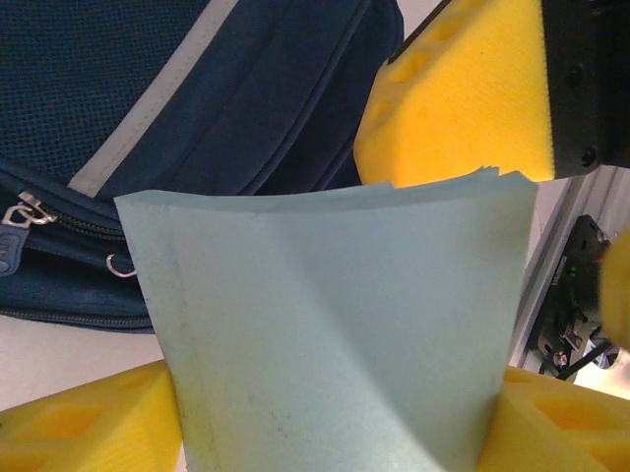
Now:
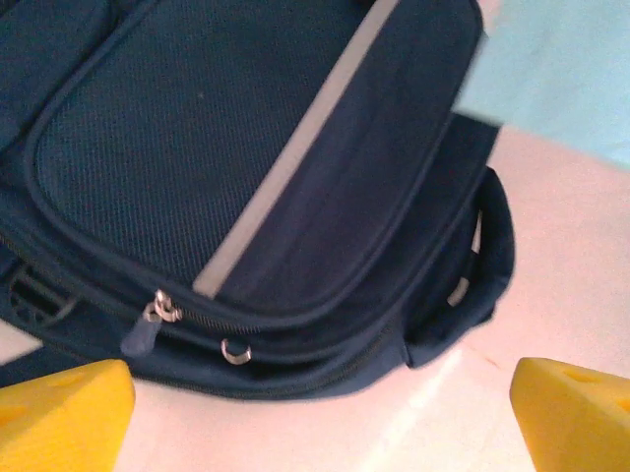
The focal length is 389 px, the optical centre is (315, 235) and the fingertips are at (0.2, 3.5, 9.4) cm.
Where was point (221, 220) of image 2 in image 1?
[104, 118]
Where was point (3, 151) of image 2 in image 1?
out of view
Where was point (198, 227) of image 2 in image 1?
[75, 123]
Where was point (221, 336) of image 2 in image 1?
[106, 251]
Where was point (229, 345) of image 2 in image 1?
[115, 261]
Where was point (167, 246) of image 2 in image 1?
[36, 141]
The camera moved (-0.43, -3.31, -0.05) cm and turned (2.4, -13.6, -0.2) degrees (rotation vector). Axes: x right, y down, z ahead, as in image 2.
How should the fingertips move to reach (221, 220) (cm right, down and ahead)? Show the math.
In image 1: (104, 118)
Lens distortion: small
Without the rotation = (104, 118) rotated by (-2.4, 13.6, 0.2) degrees = (214, 145)
Shift in y = 145 - 220 = -75 px
Pixels from centre = 145 - 235 = -90 px
Depth = (focal length * move down - pixels from centre * move ahead) / shift = (389 * (-3.31) - (-90) * (-0.05)) / (-75) = (-1287.59 - 4.5) / (-75) = -1292.09 / (-75) = 17.2 cm
Right of the camera = (x - centre x) * depth / focal length = (221 - 315) * 17.2 / 389 = -4.2 cm
Down from the camera = (y - centre y) * depth / focal length = (220 - 235) * 17.2 / 389 = -0.7 cm
Offset = (right, down, depth) - fingertips = (-4.2, -0.7, 17.2) - (0.2, 3.5, 9.4) = (-4.4, -4.2, 7.8) cm
Between the fingers? no
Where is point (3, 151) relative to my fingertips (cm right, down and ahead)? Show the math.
In image 1: out of view, so can't triangulate
Depth by eye ~ 17.1 cm
Right of the camera ~ -13.9 cm
Down from the camera ~ -3.7 cm
Offset = (right, down, depth) - fingertips = (-13.9, -3.7, 17.1) - (0.2, 3.5, 9.4) = (-14.1, -7.2, 7.7) cm
Between the fingers? no
